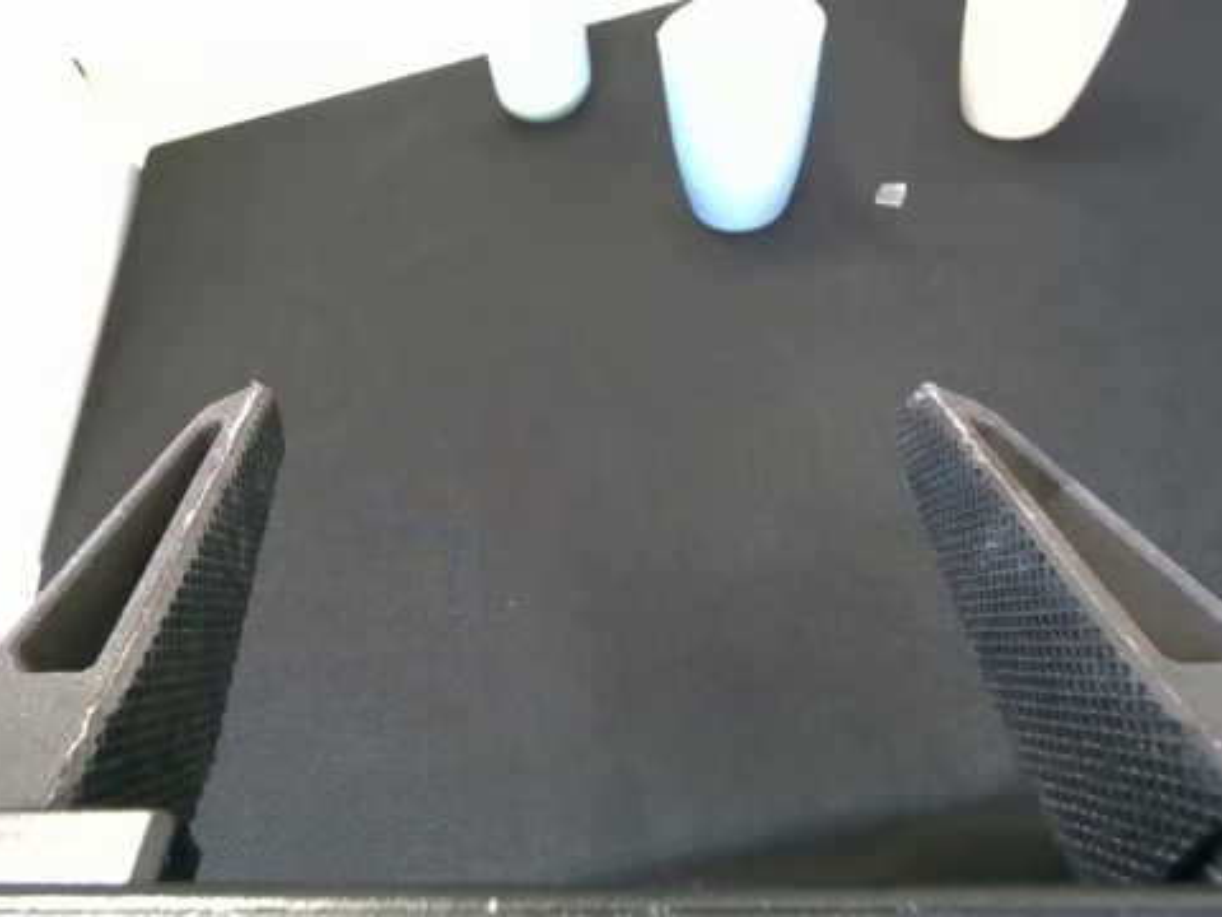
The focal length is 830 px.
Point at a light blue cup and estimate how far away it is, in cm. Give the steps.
Location: (742, 47)
Endpoints: (668, 115), (810, 115)
Apparent span = 810 - 668 = 142 px
Actual span ≈ 7.0 cm
Depth = focal length · actual span / apparent span = 830 · 7.0 / 142 = 40.9 cm
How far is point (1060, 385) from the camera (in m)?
0.35
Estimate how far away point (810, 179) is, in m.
0.47
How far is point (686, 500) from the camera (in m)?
0.36
